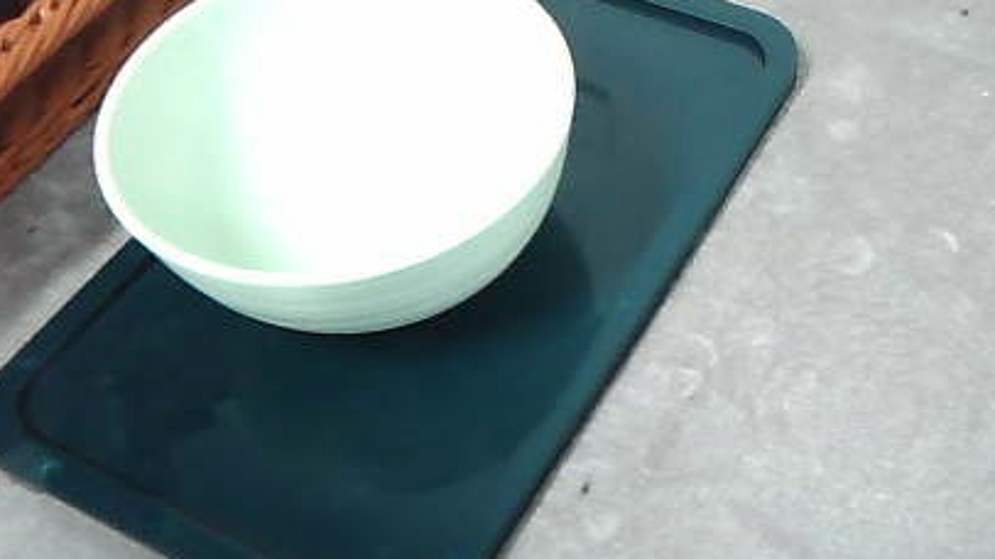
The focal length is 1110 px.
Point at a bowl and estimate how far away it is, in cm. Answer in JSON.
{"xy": [329, 143], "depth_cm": 36.1}
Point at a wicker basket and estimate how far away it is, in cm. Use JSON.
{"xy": [23, 82], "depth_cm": 35.6}
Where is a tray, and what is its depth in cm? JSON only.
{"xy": [346, 481], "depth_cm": 31.3}
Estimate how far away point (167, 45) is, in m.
0.327
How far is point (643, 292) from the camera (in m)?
0.341
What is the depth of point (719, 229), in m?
0.363
